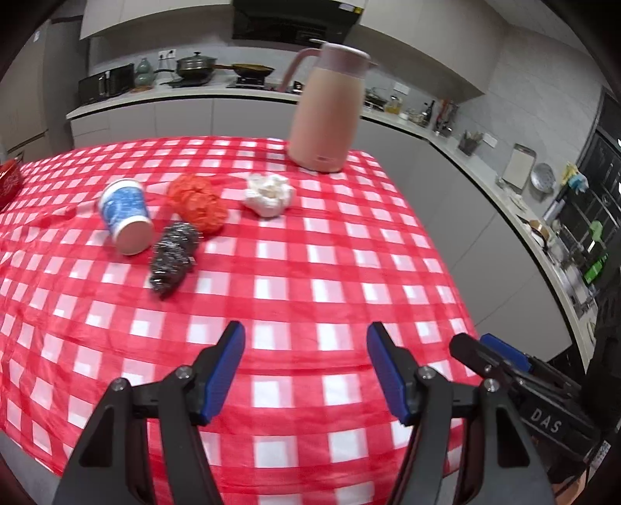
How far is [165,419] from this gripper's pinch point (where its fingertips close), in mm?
90

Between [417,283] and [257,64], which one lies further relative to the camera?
[257,64]

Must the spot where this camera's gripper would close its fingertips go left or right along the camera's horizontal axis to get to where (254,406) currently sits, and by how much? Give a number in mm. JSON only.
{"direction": "left", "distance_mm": 41}

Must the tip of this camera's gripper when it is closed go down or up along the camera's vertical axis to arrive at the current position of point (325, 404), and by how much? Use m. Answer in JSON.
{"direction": "down", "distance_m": 0.090}

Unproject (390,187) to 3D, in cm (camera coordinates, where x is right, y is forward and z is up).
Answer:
(19.9, 49.1, 17.6)

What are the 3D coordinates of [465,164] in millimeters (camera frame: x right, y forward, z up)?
(1109, 1236, 683)

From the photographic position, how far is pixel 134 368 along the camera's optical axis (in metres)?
0.163

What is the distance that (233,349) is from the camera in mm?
103

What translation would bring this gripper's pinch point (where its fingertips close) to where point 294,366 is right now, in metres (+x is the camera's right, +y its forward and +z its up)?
(-0.008, 0.074, -0.059)

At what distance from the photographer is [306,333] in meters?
0.230

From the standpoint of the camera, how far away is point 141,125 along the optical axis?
1.201 meters

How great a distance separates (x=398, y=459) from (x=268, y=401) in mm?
139

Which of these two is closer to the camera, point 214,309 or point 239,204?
point 214,309

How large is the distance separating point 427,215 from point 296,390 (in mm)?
1844

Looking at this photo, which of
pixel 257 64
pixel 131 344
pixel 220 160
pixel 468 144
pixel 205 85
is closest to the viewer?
pixel 131 344

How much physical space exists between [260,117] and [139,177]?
1.314 m

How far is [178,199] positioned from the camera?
10.29 inches

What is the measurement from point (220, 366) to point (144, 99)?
189.3 cm

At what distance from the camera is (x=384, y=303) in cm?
27.4

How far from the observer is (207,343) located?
20.0 centimetres

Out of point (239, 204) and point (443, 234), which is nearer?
point (239, 204)

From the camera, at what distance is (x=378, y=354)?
0.326 feet

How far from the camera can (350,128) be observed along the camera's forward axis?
0.392m

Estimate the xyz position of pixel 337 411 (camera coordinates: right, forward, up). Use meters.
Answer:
(0.031, 0.183, -0.132)

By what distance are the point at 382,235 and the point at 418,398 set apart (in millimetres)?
317

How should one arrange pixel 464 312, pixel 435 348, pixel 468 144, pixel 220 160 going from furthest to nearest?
pixel 468 144 → pixel 220 160 → pixel 464 312 → pixel 435 348

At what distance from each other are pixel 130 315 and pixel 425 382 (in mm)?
255
